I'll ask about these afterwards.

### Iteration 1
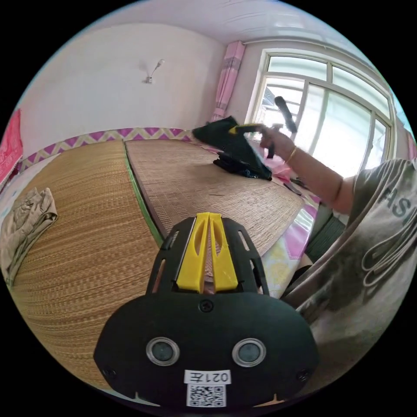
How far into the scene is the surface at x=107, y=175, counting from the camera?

Seen from the camera, the surface at x=107, y=175 lies at a depth of 0.589 m.

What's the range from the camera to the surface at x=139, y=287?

The distance between the lens and the surface at x=139, y=287 is 0.225 m.

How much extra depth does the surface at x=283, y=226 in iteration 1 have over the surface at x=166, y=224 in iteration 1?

The surface at x=283, y=226 in iteration 1 is farther from the camera than the surface at x=166, y=224 in iteration 1 by 0.153 m.


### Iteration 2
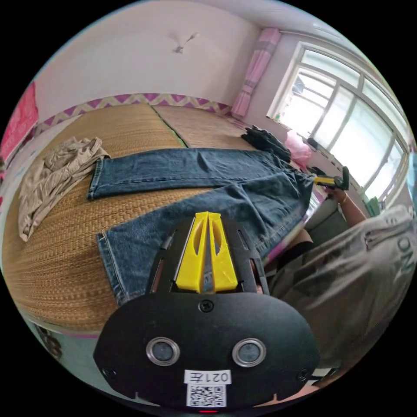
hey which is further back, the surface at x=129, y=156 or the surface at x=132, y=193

Measured from the camera, the farther of the surface at x=129, y=156 and the surface at x=132, y=193 is the surface at x=129, y=156.


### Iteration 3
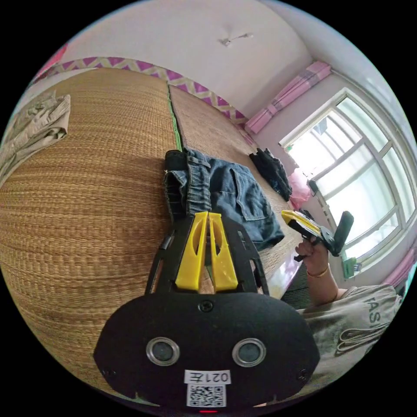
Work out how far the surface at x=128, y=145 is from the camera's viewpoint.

Along the camera's viewing axis, the surface at x=128, y=145 is 0.270 m out.

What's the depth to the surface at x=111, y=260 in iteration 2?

Seen from the camera, the surface at x=111, y=260 in iteration 2 lies at a depth of 0.194 m.

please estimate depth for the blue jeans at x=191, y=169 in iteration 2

Relative to the camera, the blue jeans at x=191, y=169 in iteration 2 sits at a depth of 0.476 m.

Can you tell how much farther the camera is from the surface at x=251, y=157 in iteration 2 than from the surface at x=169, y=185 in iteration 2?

From the viewpoint, the surface at x=251, y=157 in iteration 2 is farther than the surface at x=169, y=185 in iteration 2 by approximately 0.401 m.

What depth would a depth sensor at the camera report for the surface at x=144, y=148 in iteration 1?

The depth of the surface at x=144, y=148 in iteration 1 is 1.317 m.

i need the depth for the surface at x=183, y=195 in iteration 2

The depth of the surface at x=183, y=195 in iteration 2 is 0.382 m.

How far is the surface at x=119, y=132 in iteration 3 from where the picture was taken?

The camera sees the surface at x=119, y=132 in iteration 3 at a depth of 0.264 m.

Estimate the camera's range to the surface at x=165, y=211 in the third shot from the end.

The estimated depth of the surface at x=165, y=211 in the third shot from the end from the camera is 0.462 m.

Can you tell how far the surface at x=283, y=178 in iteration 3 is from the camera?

The distance between the lens and the surface at x=283, y=178 in iteration 3 is 1.024 m.

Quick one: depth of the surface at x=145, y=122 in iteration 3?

The distance between the lens and the surface at x=145, y=122 in iteration 3 is 0.364 m.

